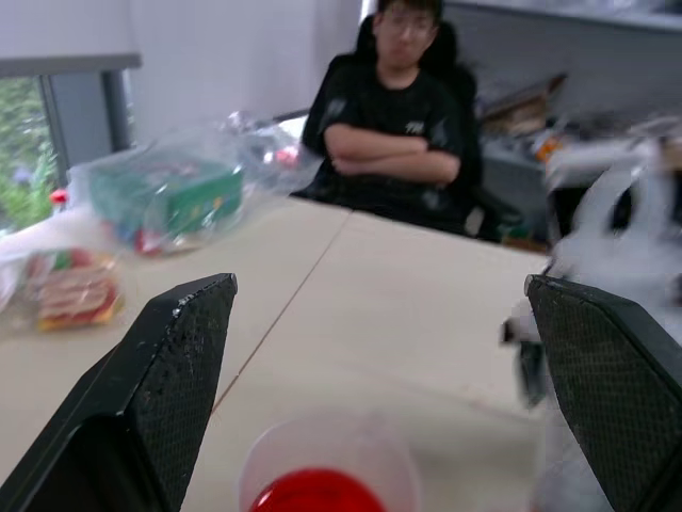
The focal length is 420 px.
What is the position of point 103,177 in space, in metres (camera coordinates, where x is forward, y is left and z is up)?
(0.530, 0.303, 0.103)

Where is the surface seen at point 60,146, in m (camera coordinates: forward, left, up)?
(0.818, 0.556, 0.220)

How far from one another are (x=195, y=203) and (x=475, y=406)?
41.5 centimetres

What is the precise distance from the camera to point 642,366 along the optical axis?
0.210ft

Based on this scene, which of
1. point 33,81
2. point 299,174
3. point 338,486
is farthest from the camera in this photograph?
point 33,81

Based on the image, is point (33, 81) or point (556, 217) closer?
point (556, 217)

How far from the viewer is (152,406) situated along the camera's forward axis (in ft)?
0.202

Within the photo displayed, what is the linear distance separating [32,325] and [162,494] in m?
0.436

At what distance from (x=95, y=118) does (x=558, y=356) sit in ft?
3.039

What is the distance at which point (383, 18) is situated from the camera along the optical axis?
3.644 ft

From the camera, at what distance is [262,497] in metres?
0.230

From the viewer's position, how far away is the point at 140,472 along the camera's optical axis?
6.0 centimetres

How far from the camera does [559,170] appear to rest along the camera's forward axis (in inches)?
7.55

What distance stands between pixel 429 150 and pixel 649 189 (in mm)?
1038

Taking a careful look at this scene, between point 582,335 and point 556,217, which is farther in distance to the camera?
point 556,217

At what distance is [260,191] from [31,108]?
593mm

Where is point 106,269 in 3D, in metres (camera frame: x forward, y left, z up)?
(0.447, 0.253, -0.012)

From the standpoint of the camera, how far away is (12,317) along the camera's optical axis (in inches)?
15.95

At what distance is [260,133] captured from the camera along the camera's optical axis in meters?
0.642

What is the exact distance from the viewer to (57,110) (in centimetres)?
77.1

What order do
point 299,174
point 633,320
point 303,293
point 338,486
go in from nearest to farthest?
point 633,320, point 338,486, point 303,293, point 299,174

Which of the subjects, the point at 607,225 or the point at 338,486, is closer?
the point at 607,225

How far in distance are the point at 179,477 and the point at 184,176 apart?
1.789 ft
